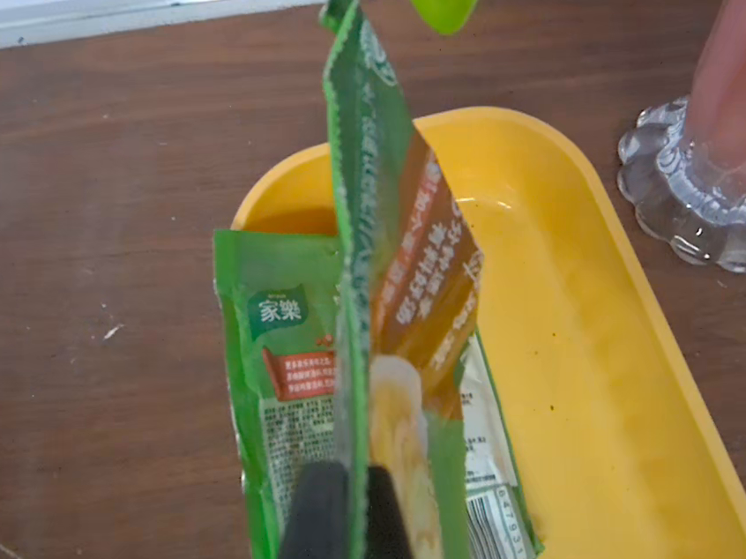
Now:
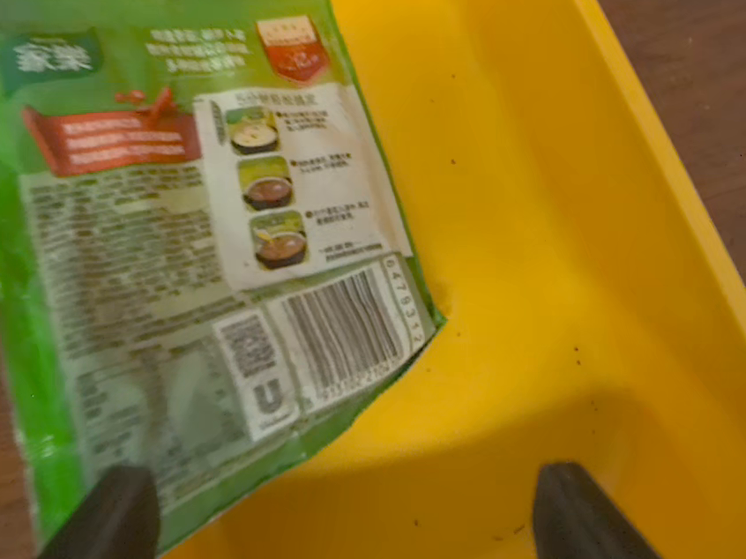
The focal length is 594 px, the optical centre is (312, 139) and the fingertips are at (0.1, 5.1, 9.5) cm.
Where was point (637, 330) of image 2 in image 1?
out of view
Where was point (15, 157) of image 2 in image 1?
[257, 385]
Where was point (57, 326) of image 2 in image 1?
[283, 522]
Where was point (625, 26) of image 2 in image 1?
[697, 314]
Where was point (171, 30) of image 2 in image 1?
[350, 287]
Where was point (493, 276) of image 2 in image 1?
[582, 515]
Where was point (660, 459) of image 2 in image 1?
out of view
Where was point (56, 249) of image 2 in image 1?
[278, 457]
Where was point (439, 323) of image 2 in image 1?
[538, 549]
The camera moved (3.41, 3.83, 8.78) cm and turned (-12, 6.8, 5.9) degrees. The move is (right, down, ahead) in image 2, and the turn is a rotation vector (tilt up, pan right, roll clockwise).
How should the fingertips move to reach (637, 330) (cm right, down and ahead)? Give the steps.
Match in image 1: out of view, so can't triangulate
Depth by eye ≈ 18.4 cm
Right of the camera ≈ 10.0 cm
Down from the camera ≈ 5.5 cm
From the fingertips = (right, down, depth) - fingertips = (10.0, 5.5, 18.4) - (0.1, 5.1, 9.5) = (9.9, 0.4, 8.9) cm
If I closed now, would that point be between the fingertips? no
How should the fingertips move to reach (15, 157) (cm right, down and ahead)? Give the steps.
Match in image 1: (257, 385)
Lens distortion: small
Corrected for the turn = (257, 385) rotated by (12, -6.8, -5.9) degrees = (209, 259)
Disparity in x = 209 - 15 = 194 px
Pixels from centre = 209 - 312 = -103 px
Depth = (focal length * move right - pixels from centre * move ahead) / disparity = (594 * 3.41 - (-103) * 8.78) / 194 = (2025.54 - (-904.34)) / 194 = 2929.88 / 194 = 15.1 cm
Right of the camera = (x - centre x) * depth / focal length = (15 - 312) * 15.1 / 594 = -7.5 cm
Down from the camera = (y - centre y) * depth / focal length = (157 - 139) * 15.1 / 594 = 0.5 cm
From the fingertips = (right, down, depth) - fingertips = (-7.5, 0.5, 15.1) - (0.1, 5.1, 9.5) = (-7.6, -4.6, 5.6) cm
If I closed now, would that point be between the fingertips? no
